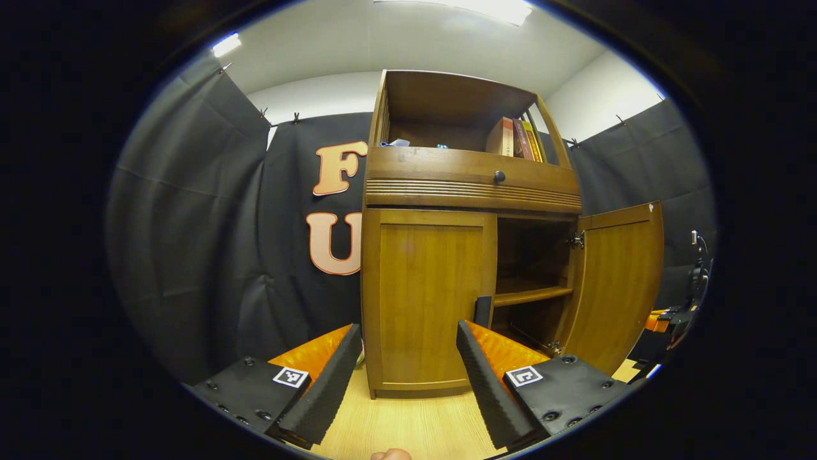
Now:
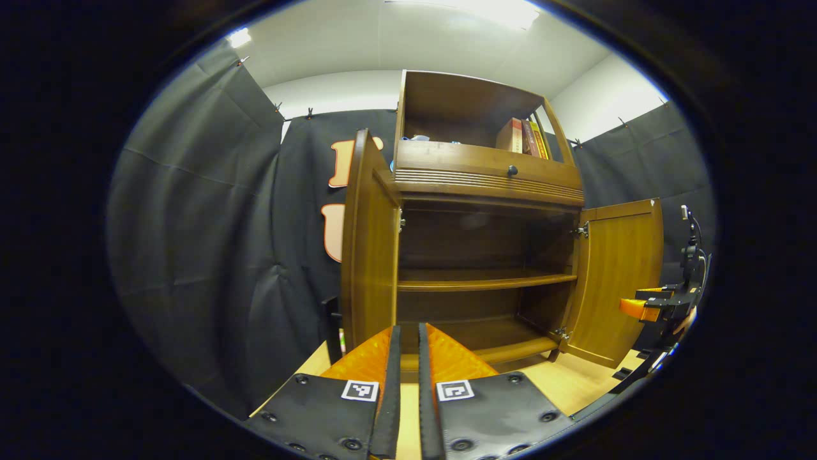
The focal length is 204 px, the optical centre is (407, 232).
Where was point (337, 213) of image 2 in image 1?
[323, 222]
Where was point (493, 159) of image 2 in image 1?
[478, 164]
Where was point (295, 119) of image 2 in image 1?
[282, 124]
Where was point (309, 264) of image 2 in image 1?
[297, 273]
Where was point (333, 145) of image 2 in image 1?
[318, 151]
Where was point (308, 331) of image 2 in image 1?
[298, 338]
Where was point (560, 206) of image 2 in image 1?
[554, 214]
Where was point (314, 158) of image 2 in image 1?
[299, 165]
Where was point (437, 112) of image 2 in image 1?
[424, 113]
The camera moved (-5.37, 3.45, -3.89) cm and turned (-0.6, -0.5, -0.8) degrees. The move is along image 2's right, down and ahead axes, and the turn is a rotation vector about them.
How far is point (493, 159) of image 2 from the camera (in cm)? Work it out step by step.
Match in image 1: (478, 164)
Lens distortion: too large to triangulate
Estimated depth ≈ 46.9 cm
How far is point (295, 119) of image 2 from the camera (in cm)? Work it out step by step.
Match in image 1: (282, 124)
Lens distortion: too large to triangulate
Estimated depth ≈ 104.6 cm
